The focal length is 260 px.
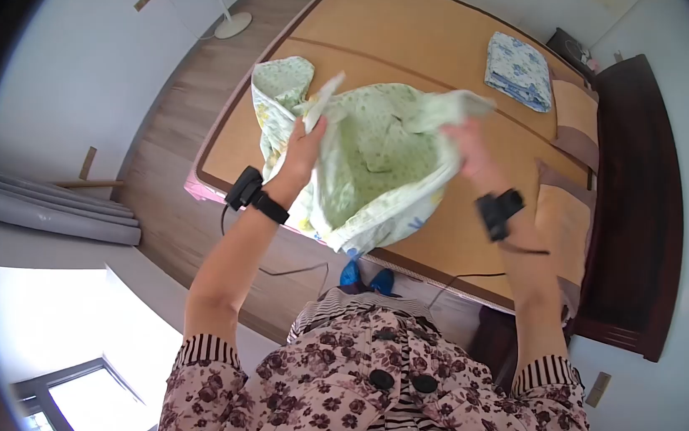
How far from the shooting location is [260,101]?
105.6cm

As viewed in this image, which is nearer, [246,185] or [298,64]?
[246,185]

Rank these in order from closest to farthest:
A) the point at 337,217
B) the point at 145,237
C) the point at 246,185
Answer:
the point at 246,185 < the point at 337,217 < the point at 145,237

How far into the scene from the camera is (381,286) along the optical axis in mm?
1351

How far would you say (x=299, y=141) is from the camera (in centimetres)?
36.9

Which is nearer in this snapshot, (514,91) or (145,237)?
(514,91)

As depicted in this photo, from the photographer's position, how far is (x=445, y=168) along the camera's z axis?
396 millimetres

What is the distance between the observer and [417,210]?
24.66 inches

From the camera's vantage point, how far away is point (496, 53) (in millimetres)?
988

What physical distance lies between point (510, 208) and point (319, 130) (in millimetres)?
318

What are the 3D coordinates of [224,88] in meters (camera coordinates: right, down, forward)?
(-1.088, -1.125, 1.917)

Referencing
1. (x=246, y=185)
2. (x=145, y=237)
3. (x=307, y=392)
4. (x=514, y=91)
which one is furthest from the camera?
(x=145, y=237)

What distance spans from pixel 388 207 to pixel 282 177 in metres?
0.302

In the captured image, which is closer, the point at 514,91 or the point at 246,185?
the point at 246,185

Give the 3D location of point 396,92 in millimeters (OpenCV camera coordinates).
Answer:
(215, -538, 1017)

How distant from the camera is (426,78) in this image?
1.043 meters

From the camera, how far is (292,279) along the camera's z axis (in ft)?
4.670

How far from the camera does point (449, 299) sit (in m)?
1.375

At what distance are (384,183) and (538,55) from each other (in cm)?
123.9

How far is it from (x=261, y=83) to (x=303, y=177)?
3.400 feet

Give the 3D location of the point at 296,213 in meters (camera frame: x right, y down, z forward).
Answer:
(-0.153, -0.006, 0.808)

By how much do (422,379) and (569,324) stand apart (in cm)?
126.3

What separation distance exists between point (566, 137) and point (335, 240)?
1.370m
